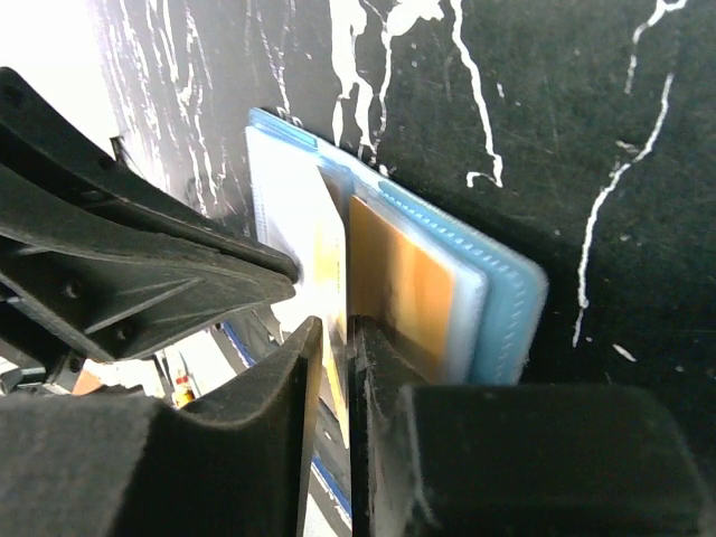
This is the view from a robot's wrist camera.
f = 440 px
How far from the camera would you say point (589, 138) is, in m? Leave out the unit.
0.079
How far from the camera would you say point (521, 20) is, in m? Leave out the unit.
0.083
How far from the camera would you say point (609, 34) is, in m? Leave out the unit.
0.071
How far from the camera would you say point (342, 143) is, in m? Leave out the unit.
0.147
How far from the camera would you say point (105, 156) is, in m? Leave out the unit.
0.161
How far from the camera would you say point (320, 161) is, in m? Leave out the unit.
0.149
